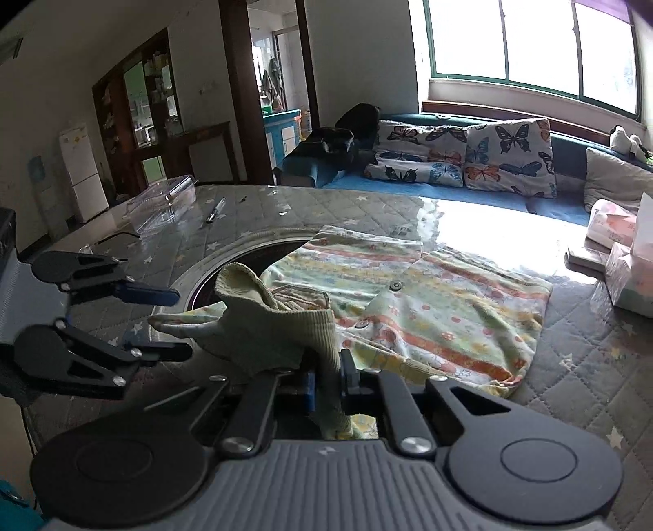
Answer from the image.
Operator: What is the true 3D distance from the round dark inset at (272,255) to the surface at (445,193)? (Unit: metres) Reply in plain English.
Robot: Straight-line distance, the round dark inset at (272,255) to the surface at (445,193): 1.257 meters.
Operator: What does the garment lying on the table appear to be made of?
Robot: Soft woven or knitted fabric.
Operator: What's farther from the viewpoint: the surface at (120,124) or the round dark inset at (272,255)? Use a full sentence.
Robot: Of the surface at (120,124) and the round dark inset at (272,255), the more remote from the camera is the surface at (120,124).
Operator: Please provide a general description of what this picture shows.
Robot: The picture shows a robotic gripper in front of a table on which a small patterned garment lies, with a blue sofa, cushions and a bright window in the background of a living room.
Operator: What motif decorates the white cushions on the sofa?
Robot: Butterflies.
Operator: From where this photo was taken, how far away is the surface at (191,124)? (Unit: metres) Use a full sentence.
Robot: The surface at (191,124) is at a depth of 2.524 meters.
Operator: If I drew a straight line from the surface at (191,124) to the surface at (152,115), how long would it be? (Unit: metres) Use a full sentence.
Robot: The distance from the surface at (191,124) to the surface at (152,115) is 0.784 meters.
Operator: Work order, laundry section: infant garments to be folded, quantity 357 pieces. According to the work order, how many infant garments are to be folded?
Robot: The work order specifies 357 pieces.
